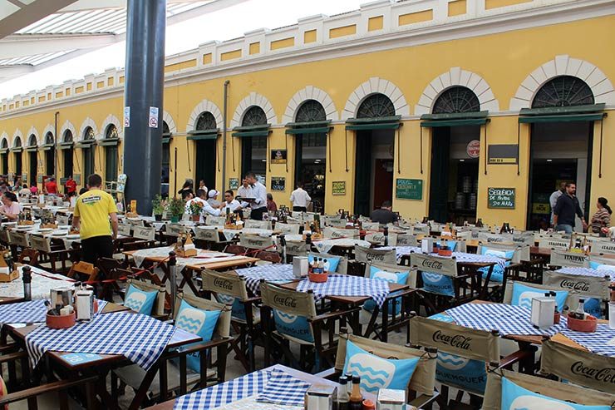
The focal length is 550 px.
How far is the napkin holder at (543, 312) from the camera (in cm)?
370.5
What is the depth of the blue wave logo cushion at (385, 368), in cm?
271.7
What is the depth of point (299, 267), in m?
5.207
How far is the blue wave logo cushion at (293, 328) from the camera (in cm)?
427.3
